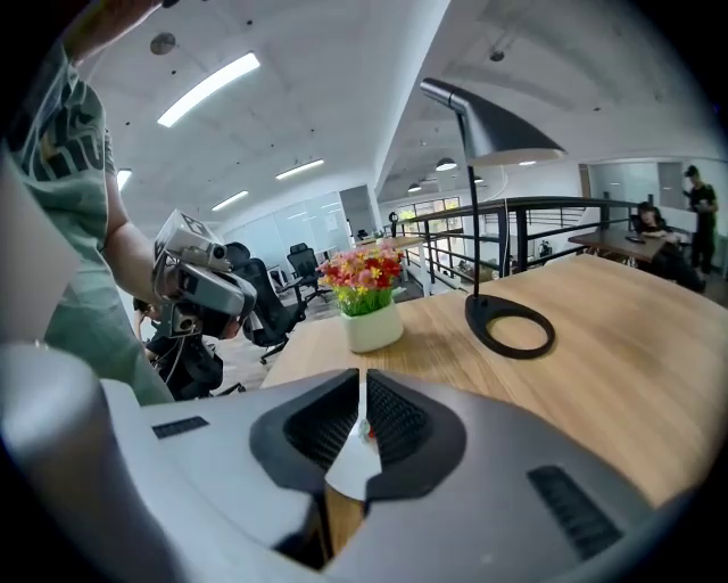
### How much farther from the camera is the point at column 282, row 145 than the point at column 476, row 261?
297.3 centimetres

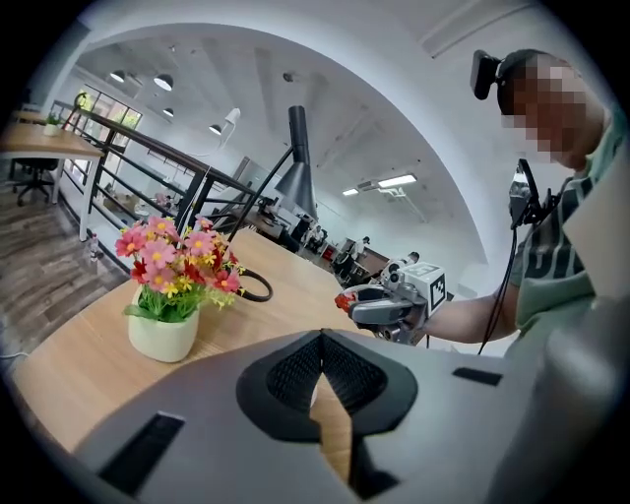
### How much farther from the camera is the point at column 335, row 327 than the point at column 406, row 281?
25.5 centimetres

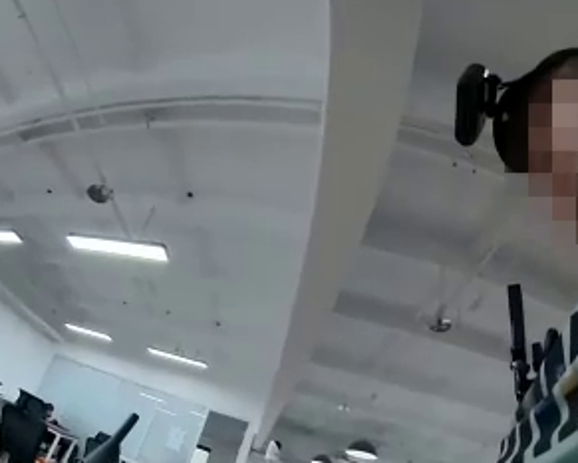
### How much farther from the camera is the point at column 259, row 344 than the point at column 418, row 157?
301.8 centimetres

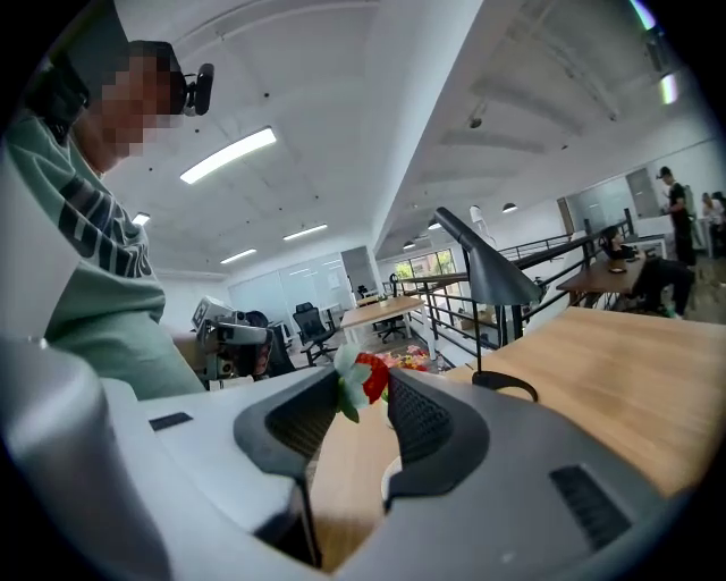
### How much farther from the camera is the point at column 303, row 292 than the point at column 293, row 145?
258.3 centimetres

